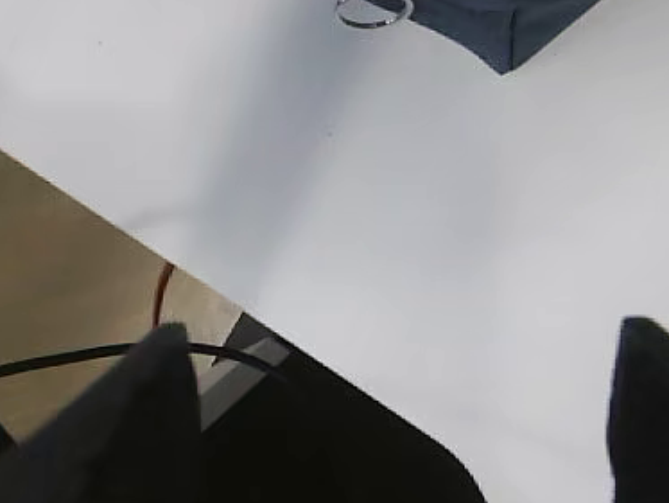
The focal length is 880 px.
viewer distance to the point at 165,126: 48.1 cm
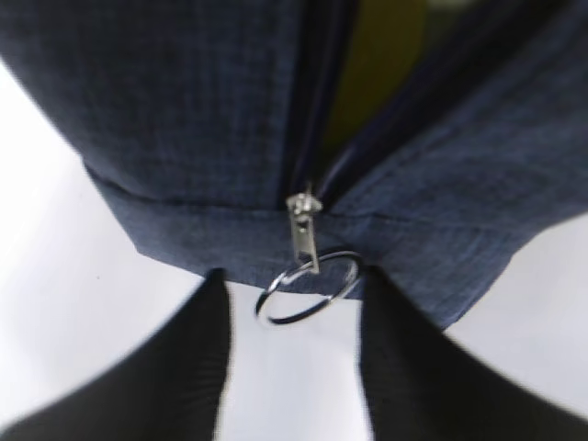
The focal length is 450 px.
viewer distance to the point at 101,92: 6.4 cm
